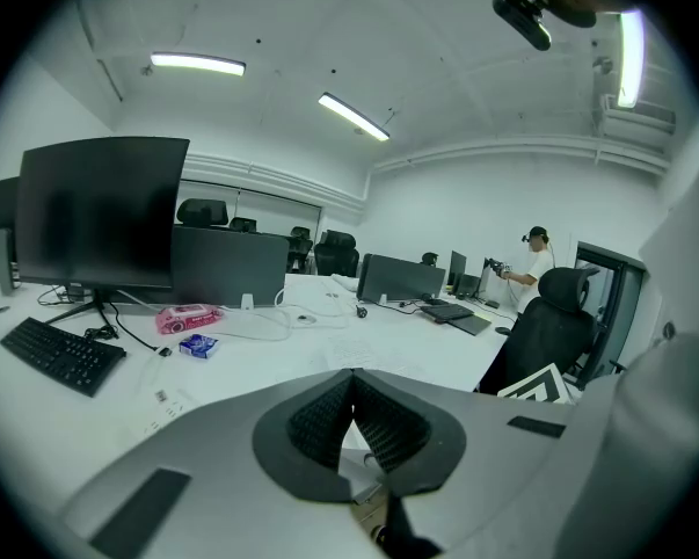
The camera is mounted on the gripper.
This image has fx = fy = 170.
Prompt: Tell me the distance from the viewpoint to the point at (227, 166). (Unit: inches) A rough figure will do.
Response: Approx. 86 inches.

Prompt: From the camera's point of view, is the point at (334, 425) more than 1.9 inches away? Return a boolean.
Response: True

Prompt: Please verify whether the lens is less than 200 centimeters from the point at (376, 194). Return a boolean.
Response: False

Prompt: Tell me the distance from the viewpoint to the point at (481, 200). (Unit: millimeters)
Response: Approx. 2073 millimeters.

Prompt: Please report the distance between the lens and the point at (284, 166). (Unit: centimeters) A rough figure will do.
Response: Approx. 269 centimeters.

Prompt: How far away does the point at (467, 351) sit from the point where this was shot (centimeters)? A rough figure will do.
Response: Approx. 53 centimeters.

